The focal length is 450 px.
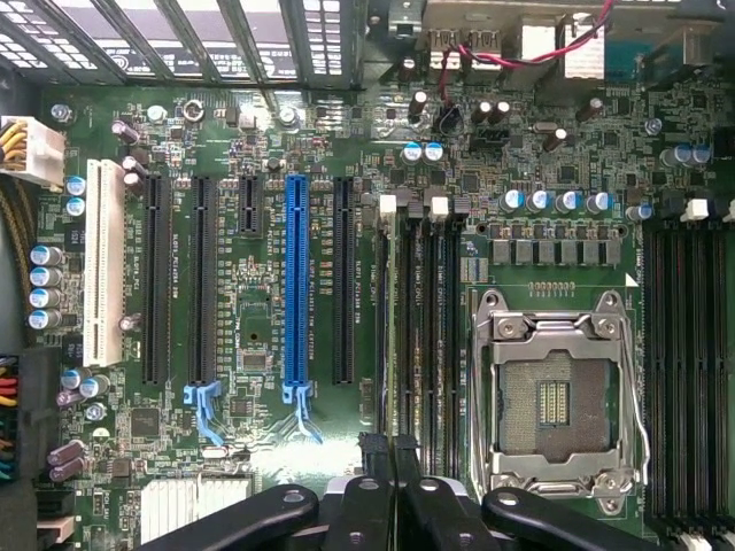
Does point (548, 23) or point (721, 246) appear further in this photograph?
point (721, 246)

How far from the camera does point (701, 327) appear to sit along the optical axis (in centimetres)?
20.8

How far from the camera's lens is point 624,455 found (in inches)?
8.02

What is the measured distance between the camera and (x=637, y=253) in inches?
8.28

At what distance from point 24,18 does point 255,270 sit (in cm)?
12.0

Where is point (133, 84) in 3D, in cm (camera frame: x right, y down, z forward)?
(-10.5, -8.8, 20.1)

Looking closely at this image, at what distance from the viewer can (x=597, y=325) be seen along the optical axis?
0.666 ft

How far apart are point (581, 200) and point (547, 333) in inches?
2.49

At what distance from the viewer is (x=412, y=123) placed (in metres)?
0.207

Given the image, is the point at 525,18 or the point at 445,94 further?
the point at 445,94

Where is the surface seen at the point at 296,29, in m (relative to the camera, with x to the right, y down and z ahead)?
(-0.025, -0.089, 0.159)

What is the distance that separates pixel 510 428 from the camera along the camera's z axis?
0.203 metres

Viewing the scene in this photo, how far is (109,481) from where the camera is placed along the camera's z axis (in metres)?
0.197

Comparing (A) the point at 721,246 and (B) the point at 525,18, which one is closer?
(B) the point at 525,18

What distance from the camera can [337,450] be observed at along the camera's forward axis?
202mm

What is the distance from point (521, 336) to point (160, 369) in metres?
0.159

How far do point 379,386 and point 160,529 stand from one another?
0.360 ft
